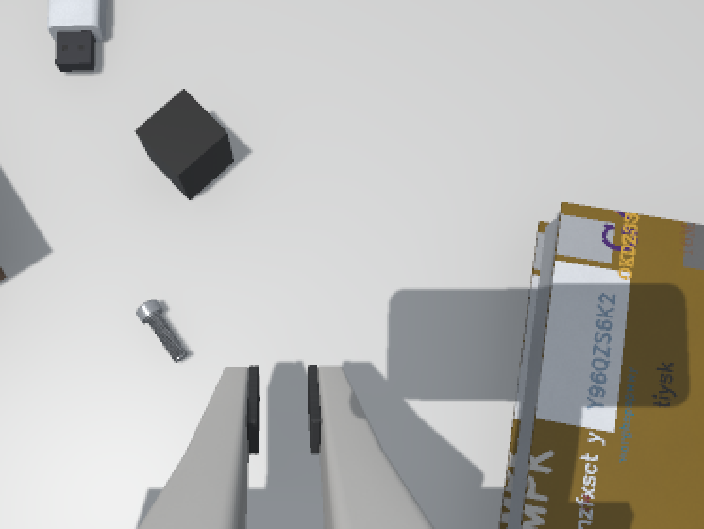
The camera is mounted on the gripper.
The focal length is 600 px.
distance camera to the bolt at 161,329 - 6.9 inches.
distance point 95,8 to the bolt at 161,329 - 4.3 inches.
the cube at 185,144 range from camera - 7.0 inches.
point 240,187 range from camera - 7.7 inches.
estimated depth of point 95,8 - 7.8 inches.
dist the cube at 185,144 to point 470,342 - 4.2 inches.
